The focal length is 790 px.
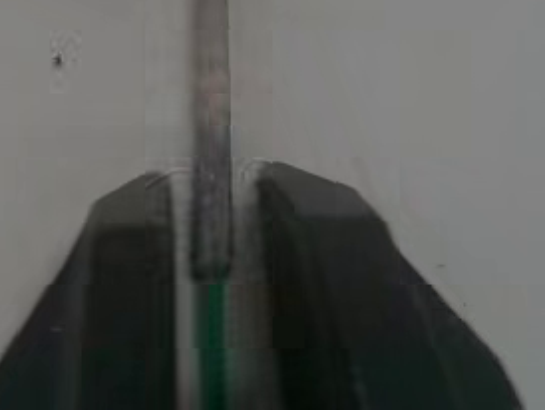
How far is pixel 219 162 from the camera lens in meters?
0.106

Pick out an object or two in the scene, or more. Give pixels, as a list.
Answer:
- lace [205, 337]

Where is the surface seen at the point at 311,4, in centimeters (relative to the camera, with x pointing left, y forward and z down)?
(-0.6, 12.0, -3.1)

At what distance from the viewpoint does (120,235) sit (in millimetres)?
81

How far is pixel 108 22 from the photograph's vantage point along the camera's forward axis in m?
0.113

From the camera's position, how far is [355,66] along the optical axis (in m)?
0.116

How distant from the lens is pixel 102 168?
104 mm

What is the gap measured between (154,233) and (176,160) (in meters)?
0.026

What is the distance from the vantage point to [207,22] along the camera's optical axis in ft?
0.380

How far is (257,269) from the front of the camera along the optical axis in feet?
0.317

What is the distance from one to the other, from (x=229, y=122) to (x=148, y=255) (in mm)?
36

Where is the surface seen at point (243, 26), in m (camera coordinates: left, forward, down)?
(0.004, 0.116, -0.027)

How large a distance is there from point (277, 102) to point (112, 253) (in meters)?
0.043

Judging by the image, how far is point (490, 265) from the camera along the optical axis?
0.107 meters

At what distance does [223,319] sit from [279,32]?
4.6 centimetres
